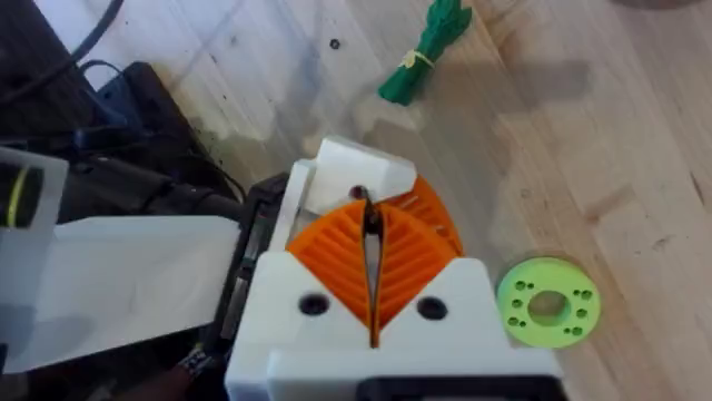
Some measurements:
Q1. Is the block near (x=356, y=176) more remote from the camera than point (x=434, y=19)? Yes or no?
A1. No.

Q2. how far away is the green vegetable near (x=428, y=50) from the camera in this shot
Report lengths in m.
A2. 0.335 meters.

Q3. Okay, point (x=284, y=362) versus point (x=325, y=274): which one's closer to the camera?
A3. Point (x=284, y=362).

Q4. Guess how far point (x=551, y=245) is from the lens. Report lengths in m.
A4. 0.380 meters.

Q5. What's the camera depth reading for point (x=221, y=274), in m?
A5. 0.211 meters.

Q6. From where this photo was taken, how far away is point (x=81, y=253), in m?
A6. 0.149 meters.

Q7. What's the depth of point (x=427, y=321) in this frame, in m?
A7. 0.110 meters.

